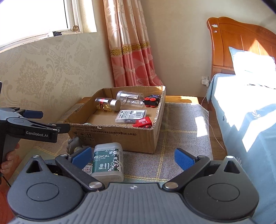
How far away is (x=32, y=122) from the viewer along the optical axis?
0.15 meters

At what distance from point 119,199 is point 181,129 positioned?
1.118 feet

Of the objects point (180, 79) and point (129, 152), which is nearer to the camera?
point (129, 152)

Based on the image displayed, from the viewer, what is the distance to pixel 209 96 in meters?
1.18

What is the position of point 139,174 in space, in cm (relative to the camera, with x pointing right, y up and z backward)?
(1.2, -12.0, -25.7)

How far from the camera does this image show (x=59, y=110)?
0.52 metres

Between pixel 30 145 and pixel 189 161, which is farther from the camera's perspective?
pixel 30 145

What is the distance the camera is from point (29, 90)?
34.6cm

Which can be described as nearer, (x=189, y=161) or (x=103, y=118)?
(x=189, y=161)

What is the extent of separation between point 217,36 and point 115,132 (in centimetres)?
135.6

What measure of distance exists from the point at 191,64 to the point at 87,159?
1497 mm

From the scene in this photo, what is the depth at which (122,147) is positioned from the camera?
1.009ft

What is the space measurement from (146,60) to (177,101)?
77.7 cm

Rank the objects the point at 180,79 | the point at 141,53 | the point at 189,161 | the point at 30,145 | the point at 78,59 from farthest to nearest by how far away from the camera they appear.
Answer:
the point at 180,79, the point at 141,53, the point at 78,59, the point at 30,145, the point at 189,161

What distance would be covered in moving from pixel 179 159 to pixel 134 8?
47.80 inches

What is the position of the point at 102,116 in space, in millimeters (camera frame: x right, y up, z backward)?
(-109, 5, -432)

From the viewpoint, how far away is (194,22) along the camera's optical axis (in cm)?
96.8

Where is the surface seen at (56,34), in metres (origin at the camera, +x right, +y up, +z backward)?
(-0.387, 0.417, -0.452)

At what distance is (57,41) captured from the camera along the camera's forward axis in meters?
0.43

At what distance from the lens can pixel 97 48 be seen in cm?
74.9

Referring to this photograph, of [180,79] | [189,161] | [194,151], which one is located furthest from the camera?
[180,79]

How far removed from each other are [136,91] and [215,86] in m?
0.98

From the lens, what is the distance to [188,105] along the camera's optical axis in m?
0.45
